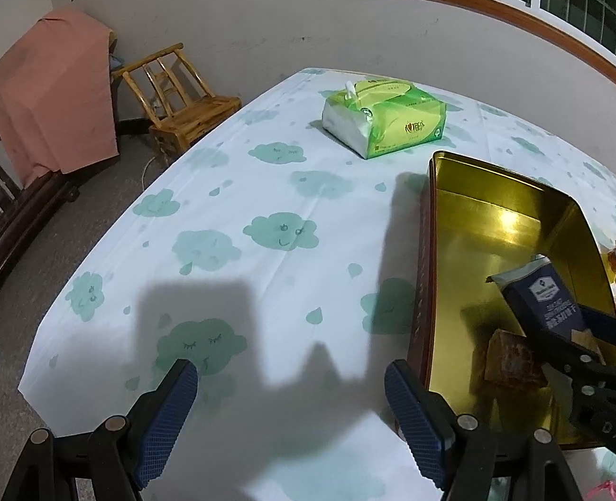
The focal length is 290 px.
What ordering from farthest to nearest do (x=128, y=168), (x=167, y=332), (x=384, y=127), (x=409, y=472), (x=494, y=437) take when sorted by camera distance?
(x=128, y=168) → (x=384, y=127) → (x=167, y=332) → (x=409, y=472) → (x=494, y=437)

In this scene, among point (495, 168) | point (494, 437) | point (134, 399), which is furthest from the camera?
point (495, 168)

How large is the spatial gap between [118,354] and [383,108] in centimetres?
35.7

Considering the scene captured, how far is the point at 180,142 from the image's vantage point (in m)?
1.13

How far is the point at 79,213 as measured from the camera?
1.36 m

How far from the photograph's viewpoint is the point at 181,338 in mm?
193

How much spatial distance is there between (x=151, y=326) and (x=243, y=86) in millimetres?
1474

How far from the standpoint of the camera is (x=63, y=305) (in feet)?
0.71

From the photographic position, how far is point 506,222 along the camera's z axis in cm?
24.9

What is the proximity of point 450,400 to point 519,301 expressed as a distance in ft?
0.26

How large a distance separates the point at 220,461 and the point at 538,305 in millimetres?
228

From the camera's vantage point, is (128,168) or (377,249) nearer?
(377,249)

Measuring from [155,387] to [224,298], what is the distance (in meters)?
0.09

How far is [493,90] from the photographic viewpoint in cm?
87.0

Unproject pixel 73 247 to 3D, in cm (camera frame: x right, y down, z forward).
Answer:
(-123.5, -6.0, 118.4)

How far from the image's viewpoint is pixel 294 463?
0.453ft

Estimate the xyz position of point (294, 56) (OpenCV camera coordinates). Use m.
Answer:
(-0.046, -0.899, 1.131)

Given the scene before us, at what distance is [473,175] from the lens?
0.806 feet

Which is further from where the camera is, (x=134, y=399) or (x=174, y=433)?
(x=134, y=399)

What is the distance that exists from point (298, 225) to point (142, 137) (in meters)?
2.20

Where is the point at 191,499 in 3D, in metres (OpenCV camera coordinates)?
(-0.071, 0.151, 0.120)

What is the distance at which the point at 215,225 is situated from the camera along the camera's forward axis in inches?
10.40

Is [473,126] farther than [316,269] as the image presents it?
Yes
